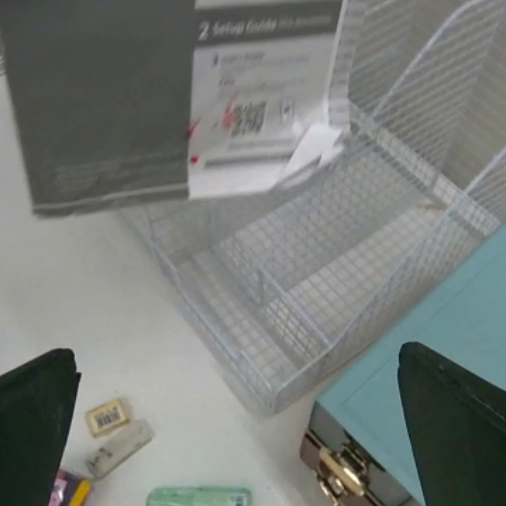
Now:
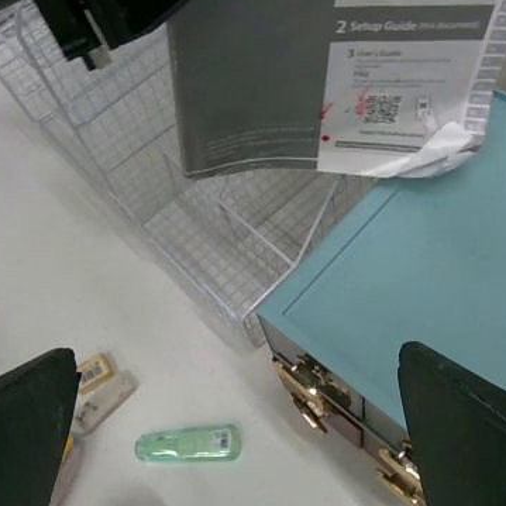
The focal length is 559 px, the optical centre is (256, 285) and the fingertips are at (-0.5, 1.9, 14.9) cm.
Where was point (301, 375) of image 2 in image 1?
[344, 463]
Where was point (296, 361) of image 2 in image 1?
[341, 448]
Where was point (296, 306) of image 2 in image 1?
[354, 398]
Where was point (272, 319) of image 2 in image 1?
[329, 406]
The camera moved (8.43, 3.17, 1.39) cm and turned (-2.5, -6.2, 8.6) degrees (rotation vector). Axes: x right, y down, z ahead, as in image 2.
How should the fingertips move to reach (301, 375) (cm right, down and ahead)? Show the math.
In image 1: (344, 463)
Lens distortion: small
With the camera's turn undone = (344, 463) rotated by (2.5, 6.2, -8.6) degrees = (430, 421)
Disparity in x = 430 − 301 = 129 px
Pixels from centre = 430 − 256 = 174 px
Depth = (focal length × move right − pixels from centre × move ahead) ÷ disparity = (559 × 8.43 − 174 × 1.39) ÷ 129 = (4712.37 − 241.86) ÷ 129 = 4470.51 ÷ 129 = 34.7 cm
Right of the camera = (x − centre x) × depth ÷ focal length = (301 − 256) × 34.7 ÷ 559 = 2.8 cm
Down from the camera = (y − centre y) × depth ÷ focal length = (375 − 285) × 34.7 ÷ 559 = 5.6 cm
From the fingertips = (right, down, depth) − fingertips = (2.8, 5.6, 34.7) − (-0.5, 1.9, 14.9) = (3.3, 3.7, 19.8) cm
Between the fingers? no
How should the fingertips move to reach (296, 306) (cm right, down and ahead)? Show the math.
In image 1: (354, 398)
Lens distortion: small
With the camera's turn undone = (354, 398) rotated by (2.5, 6.2, -8.6) degrees = (431, 355)
Disparity in x = 431 − 296 = 135 px
Pixels from centre = 431 − 256 = 175 px
Depth = (focal length × move right − pixels from centre × move ahead) ÷ disparity = (559 × 8.43 − 175 × 1.39) ÷ 135 = (4712.37 − 243.25) ÷ 135 = 4469.12 ÷ 135 = 33.1 cm
Right of the camera = (x − centre x) × depth ÷ focal length = (296 − 256) × 33.1 ÷ 559 = 2.4 cm
Down from the camera = (y − centre y) × depth ÷ focal length = (306 − 285) × 33.1 ÷ 559 = 1.2 cm
From the fingertips = (right, down, depth) − fingertips = (2.4, 1.2, 33.1) − (-0.5, 1.9, 14.9) = (2.9, -0.7, 18.2) cm
Between the fingers? no
